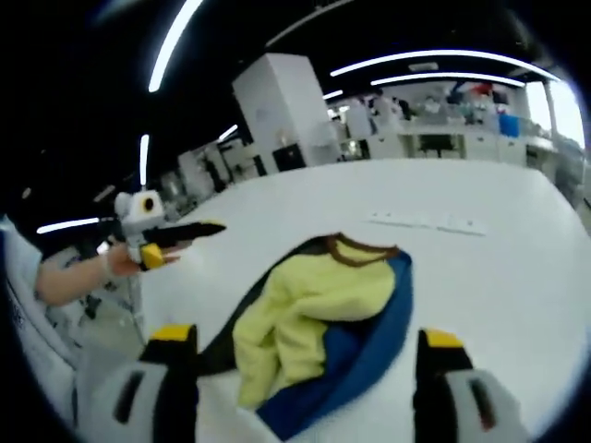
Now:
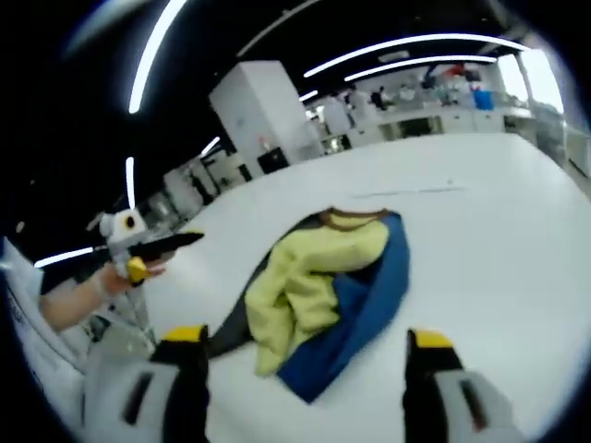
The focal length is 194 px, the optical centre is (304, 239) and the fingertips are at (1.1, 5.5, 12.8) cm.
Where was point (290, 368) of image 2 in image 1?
[269, 410]
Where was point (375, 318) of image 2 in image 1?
[362, 377]
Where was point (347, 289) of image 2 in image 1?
[338, 345]
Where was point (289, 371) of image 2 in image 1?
[268, 412]
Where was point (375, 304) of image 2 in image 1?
[365, 362]
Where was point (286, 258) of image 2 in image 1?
[281, 293]
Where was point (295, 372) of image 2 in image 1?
[273, 414]
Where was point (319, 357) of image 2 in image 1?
[298, 406]
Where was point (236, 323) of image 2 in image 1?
[224, 347]
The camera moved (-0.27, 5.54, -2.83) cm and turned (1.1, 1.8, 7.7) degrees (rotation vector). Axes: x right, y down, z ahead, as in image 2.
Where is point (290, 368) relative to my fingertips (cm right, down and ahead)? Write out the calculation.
Match in image 1: (269, 410)
Lens distortion: too large to triangulate
Estimated depth ≈ 17.6 cm
Right of the camera ≈ -1.5 cm
Down from the camera ≈ 14.0 cm
From the fingertips = (right, down, depth) − fingertips = (-1.5, 14.0, 17.6) − (1.1, 5.5, 12.8) = (-2.6, 8.5, 4.8) cm
Would the fingertips close on that exact spot? no
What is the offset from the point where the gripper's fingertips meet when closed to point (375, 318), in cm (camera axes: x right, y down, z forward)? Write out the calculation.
Match in image 1: (362, 377)
Lens distortion: too large to triangulate
Estimated depth ≈ 18.2 cm
Right of the camera ≈ 7.5 cm
Down from the camera ≈ 8.3 cm
From the fingertips = (right, down, depth) − fingertips = (7.5, 8.3, 18.2) − (1.1, 5.5, 12.8) = (6.4, 2.8, 5.4) cm
Would the fingertips close on that exact spot? no
